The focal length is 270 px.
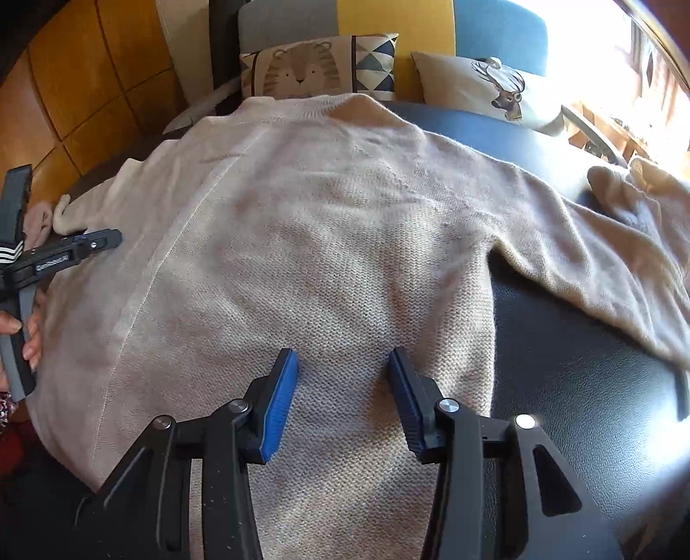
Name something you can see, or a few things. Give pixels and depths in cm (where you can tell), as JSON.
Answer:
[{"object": "beige cloth", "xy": [638, 190]}, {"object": "deer cushion", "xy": [496, 91], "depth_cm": 49.0}, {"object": "sweater", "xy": [302, 241], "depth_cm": 16.0}, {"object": "table", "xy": [582, 366]}]

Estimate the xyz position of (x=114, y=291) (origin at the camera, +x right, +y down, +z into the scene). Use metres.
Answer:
(-0.185, 0.002, 0.158)

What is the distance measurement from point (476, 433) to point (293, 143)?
27.5cm

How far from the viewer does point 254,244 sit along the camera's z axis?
0.164 m

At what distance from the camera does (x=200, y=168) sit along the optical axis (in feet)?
0.779

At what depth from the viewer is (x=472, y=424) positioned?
65mm

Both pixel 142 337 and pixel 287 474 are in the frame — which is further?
pixel 142 337

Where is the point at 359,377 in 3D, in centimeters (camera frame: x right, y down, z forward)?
(0.9, 4.0, 11.6)

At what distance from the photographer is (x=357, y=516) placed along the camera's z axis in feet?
0.265

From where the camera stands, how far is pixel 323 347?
0.408 feet

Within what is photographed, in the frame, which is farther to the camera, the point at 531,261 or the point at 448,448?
the point at 531,261

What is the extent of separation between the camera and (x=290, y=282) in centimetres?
14.5

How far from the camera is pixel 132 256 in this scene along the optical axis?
178 millimetres

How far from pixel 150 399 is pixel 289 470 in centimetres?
8.6

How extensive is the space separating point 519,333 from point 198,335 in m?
0.182

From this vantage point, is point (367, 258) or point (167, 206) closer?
point (367, 258)

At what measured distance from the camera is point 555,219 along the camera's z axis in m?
0.162

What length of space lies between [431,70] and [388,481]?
2.853 ft
